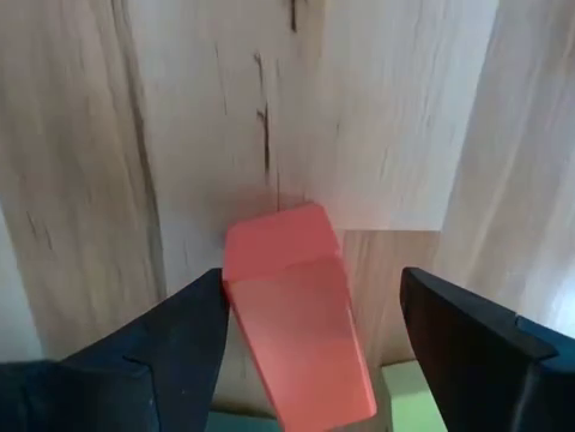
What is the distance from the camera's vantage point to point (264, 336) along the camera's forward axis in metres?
0.099

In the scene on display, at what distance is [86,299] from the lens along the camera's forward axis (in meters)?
0.128

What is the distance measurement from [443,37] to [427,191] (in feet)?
0.141

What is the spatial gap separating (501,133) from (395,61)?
0.039 m

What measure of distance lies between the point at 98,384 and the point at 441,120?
0.340 feet

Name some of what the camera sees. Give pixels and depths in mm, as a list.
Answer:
- salmon-red block (294, 318): 98 mm

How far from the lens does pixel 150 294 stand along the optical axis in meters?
0.129

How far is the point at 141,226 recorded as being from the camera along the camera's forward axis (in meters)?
0.118

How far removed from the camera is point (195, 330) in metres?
0.077

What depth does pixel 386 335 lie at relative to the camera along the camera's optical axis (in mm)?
145

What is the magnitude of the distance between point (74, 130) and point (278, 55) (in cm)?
5.8

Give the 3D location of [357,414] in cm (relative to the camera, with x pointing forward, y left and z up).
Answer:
(11.4, -2.1, -5.8)

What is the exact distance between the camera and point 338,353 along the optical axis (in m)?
0.104

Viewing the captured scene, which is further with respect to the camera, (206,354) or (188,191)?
(188,191)

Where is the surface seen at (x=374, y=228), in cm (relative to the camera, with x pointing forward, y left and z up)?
(12.4, -2.8, -0.4)

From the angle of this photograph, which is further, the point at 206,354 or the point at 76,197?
the point at 76,197

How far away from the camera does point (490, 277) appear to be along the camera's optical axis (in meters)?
0.137
